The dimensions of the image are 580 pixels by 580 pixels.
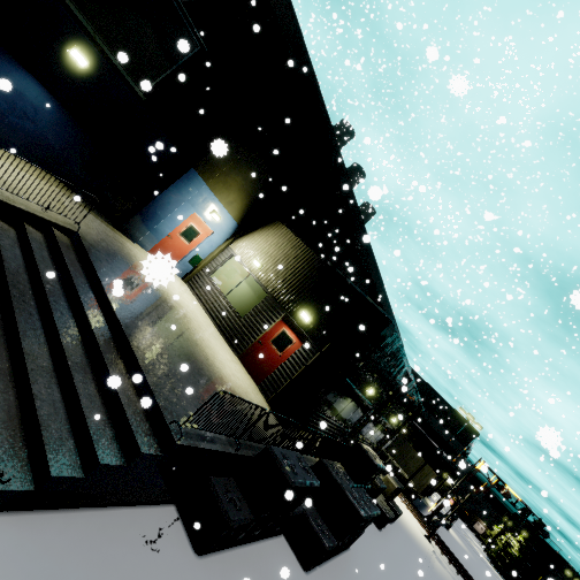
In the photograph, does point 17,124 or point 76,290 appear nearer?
point 76,290

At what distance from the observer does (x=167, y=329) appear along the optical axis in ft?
32.1

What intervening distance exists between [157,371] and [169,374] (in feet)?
1.42

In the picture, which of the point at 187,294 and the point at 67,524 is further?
the point at 187,294

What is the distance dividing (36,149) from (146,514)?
10.4 m

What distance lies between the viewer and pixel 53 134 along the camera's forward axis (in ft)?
36.2

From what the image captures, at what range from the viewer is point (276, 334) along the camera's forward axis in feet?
46.1

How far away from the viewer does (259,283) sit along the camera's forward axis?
50.6ft

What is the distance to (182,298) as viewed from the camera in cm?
1401

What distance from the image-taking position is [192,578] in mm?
6261

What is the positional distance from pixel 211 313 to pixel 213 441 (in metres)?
8.85

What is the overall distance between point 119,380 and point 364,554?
45.4 feet

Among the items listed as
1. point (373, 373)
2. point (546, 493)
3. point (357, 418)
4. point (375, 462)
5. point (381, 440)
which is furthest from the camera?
point (381, 440)

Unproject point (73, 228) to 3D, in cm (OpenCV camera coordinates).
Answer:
(-551, -159, 963)

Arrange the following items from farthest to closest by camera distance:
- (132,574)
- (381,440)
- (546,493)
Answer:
1. (381,440)
2. (132,574)
3. (546,493)

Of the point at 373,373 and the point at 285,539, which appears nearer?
the point at 285,539

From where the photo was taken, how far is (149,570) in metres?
5.69

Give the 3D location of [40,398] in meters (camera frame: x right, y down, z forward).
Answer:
(-3.54, 1.54, 5.50)

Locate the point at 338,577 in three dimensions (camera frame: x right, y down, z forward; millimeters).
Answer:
(1448, 8310, 10937)

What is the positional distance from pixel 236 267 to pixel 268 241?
6.05 ft

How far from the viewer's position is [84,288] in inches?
321

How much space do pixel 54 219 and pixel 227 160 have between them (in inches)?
266

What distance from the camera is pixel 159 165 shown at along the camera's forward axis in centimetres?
1336
